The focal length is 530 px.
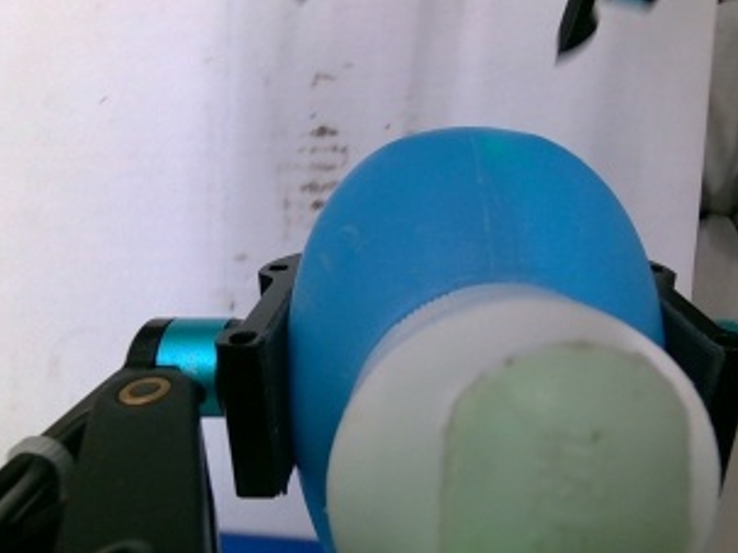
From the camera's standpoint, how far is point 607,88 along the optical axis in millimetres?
316

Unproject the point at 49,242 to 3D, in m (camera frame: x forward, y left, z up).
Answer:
(0.358, 0.205, 0.022)

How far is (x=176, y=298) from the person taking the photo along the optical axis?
352 millimetres

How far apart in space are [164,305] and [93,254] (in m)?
0.056

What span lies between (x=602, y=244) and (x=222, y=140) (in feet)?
0.978

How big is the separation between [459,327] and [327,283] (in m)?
0.033

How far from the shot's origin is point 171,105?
344 mm

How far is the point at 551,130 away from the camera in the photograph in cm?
32.1

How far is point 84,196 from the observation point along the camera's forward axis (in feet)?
1.161

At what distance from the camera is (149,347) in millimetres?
91

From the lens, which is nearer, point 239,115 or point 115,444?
point 115,444

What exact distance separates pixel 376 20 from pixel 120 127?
17.5 centimetres

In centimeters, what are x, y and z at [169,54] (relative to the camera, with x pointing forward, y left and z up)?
(34.2, 12.4, 13.9)

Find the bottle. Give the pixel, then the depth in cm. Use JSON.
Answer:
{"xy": [471, 244], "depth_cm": 8.0}

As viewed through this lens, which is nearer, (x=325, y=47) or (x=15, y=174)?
(x=325, y=47)

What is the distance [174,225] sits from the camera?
1.146ft

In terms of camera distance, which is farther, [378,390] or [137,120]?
[137,120]

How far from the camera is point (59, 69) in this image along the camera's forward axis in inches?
13.75
